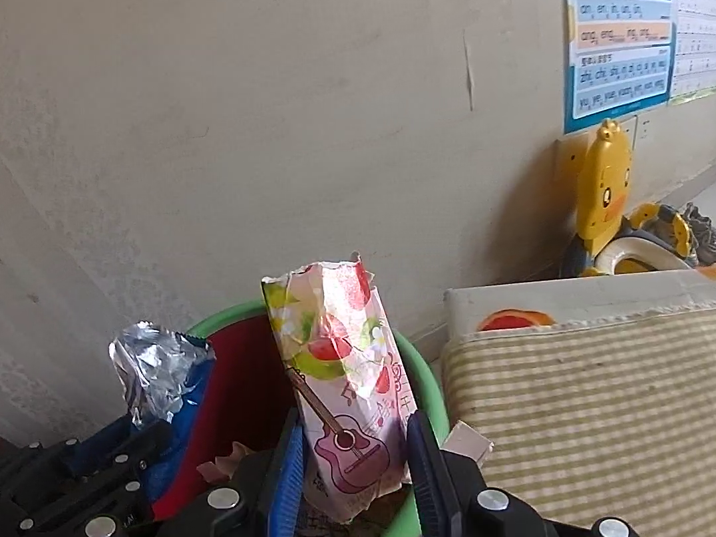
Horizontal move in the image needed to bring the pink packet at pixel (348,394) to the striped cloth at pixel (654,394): right.
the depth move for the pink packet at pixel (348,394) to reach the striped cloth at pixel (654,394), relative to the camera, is farther
